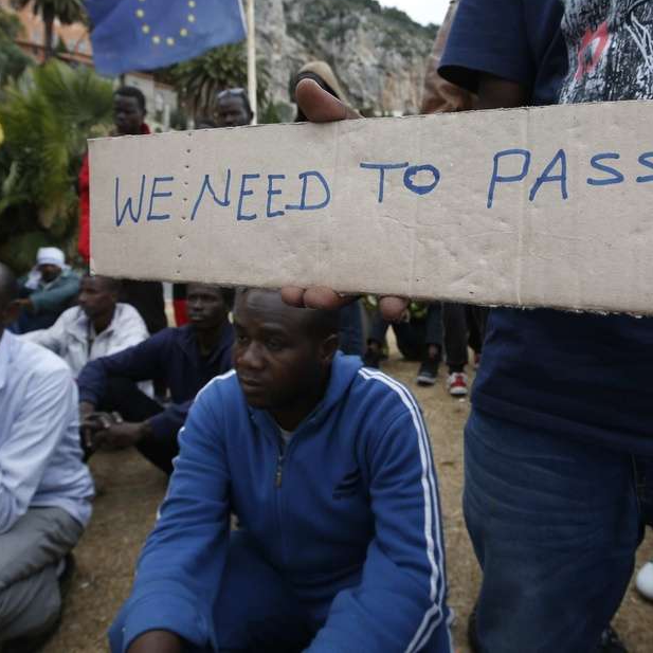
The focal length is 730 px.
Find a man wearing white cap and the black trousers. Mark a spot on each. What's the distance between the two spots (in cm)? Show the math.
Man wearing white cap: pixel (46, 291), depth ≈ 397.1 cm
Black trousers: pixel (463, 332), depth ≈ 390.9 cm
Difference in the image plane ≈ 227.8 cm
Depth difference = 397.1 − 390.9 = 6.2 cm
Straight-line distance = √(difference in the image plane² + depth difference²) = √(227.8² + 6.2²) = 227.9 cm
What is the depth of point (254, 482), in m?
1.70
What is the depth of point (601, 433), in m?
1.21
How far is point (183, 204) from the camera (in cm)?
126.3
